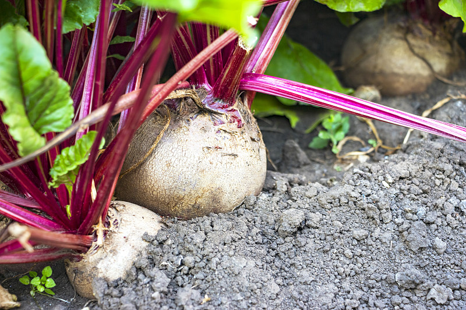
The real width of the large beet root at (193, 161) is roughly 97 millimeters.
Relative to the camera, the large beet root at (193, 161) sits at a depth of 354 millimeters.
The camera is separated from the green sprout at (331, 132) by 463 millimeters.
